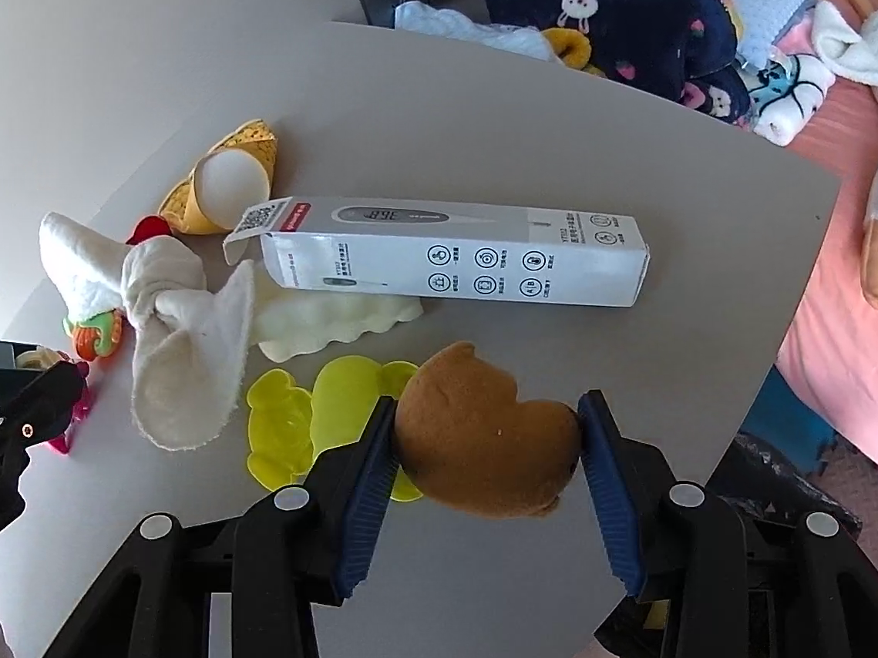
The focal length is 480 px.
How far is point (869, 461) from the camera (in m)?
0.693
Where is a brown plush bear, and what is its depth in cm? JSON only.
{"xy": [479, 451], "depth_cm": 10.0}
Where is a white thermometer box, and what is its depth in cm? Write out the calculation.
Pixel: (355, 246)
Edge pixels: (433, 296), (439, 203)
Span in the image = sqrt((439 - 433)^2 + (296 - 203)^2) = 93 px
Real span ≈ 3.5 cm
Distance from the camera = focal length * real span / span in the image = 480 * 3.5 / 93 = 18.1 cm
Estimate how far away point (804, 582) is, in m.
0.051
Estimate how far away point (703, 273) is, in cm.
19.1
